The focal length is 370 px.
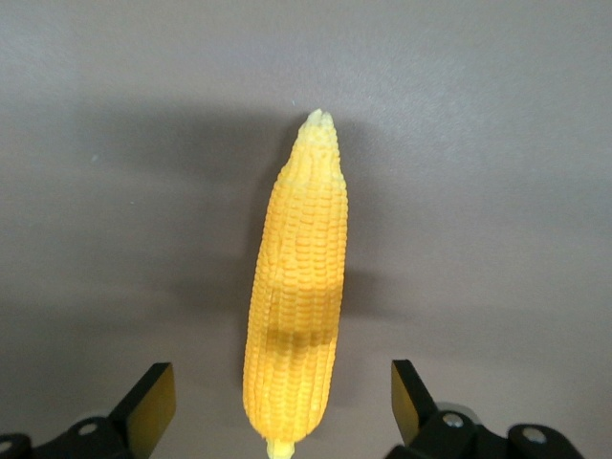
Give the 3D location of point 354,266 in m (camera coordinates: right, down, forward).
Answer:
(0.027, 0.021, 0.219)

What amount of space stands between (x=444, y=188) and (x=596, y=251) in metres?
0.097

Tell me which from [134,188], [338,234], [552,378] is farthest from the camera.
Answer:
[552,378]

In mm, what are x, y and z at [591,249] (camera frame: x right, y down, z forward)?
(162, 10, 210)

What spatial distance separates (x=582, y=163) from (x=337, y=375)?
18.8cm

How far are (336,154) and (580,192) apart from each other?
0.139m

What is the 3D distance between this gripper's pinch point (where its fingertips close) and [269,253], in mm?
52

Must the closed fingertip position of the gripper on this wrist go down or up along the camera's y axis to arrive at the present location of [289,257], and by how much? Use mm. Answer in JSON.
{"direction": "up", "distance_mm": 47}

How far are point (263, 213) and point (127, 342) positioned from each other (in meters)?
0.126

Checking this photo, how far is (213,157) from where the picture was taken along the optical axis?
205 mm

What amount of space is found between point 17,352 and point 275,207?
21.0cm

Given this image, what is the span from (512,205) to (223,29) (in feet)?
0.594

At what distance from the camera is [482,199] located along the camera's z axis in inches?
8.07

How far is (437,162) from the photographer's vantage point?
0.201 metres

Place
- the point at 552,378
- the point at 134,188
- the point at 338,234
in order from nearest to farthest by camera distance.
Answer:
the point at 338,234 < the point at 134,188 < the point at 552,378

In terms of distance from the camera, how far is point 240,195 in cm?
21.0

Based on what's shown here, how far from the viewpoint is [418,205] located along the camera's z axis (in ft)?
0.681

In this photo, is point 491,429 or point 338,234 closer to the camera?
point 338,234

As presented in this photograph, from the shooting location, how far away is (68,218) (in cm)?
21.7

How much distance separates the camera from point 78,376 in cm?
24.7

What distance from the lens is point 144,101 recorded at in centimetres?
19.8

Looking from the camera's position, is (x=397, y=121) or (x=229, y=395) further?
(x=229, y=395)

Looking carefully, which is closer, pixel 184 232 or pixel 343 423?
pixel 184 232

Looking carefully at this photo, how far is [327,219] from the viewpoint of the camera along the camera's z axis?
0.575ft

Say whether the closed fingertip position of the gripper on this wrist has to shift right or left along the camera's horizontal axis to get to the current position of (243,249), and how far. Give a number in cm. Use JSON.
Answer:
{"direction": "left", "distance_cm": 2.7}

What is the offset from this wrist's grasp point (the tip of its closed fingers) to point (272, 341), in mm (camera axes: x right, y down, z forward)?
(-7, -4, 22)

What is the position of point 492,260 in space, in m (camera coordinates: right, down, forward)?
(0.107, 0.017, 0.214)
